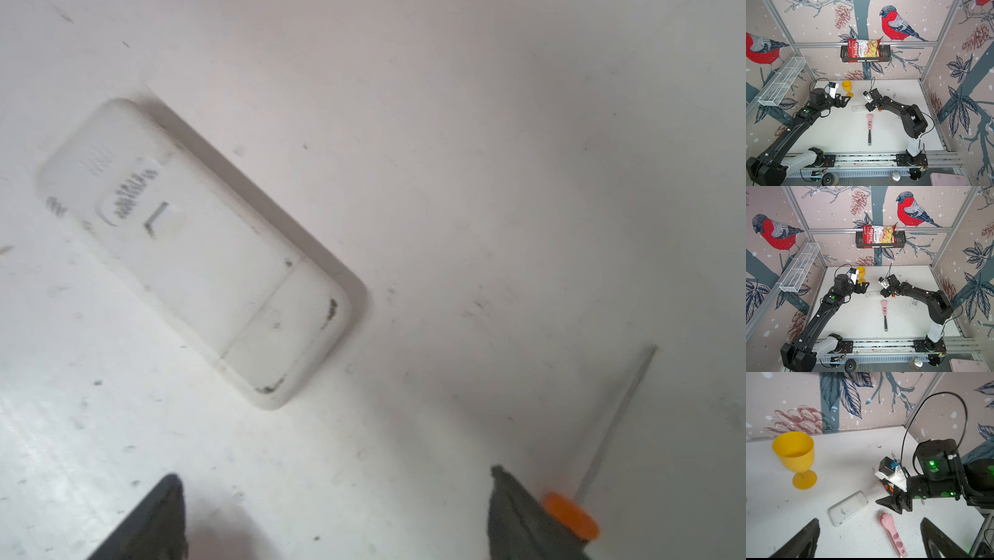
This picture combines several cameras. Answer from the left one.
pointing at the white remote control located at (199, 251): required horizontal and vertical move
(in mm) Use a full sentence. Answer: Along its own axes, the gripper should go toward the white remote control located at (199, 251) by 54 millimeters left and 15 millimeters up.
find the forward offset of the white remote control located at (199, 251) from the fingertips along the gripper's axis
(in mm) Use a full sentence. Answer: The gripper's remaining advance to be level with the white remote control located at (199, 251) is 86 millimeters.
